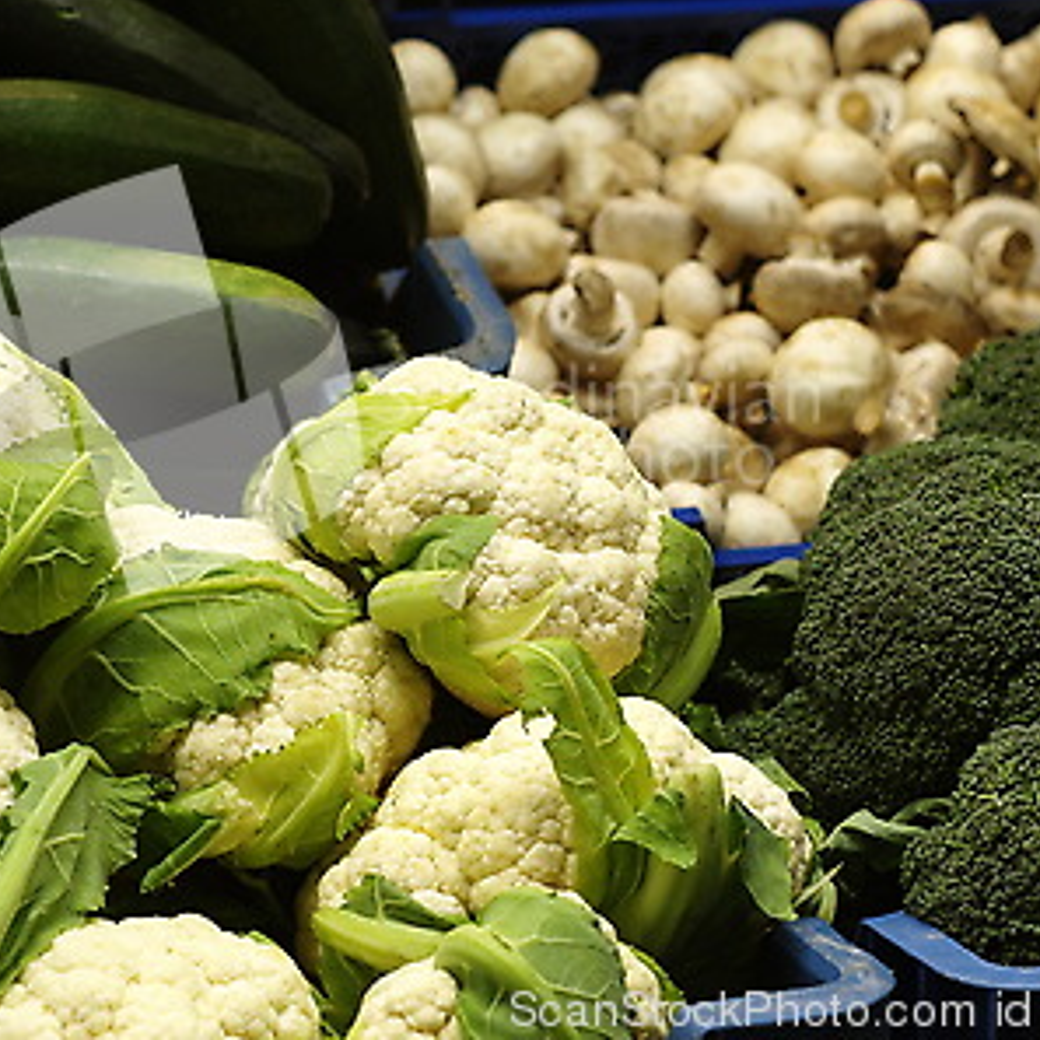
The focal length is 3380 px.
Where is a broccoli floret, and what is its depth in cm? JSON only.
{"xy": [950, 642], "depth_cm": 99.3}
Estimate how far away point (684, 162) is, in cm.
141.3
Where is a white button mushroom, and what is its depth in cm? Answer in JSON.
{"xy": [646, 229], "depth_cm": 136.6}
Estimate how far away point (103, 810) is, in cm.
86.3
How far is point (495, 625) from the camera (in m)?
0.906
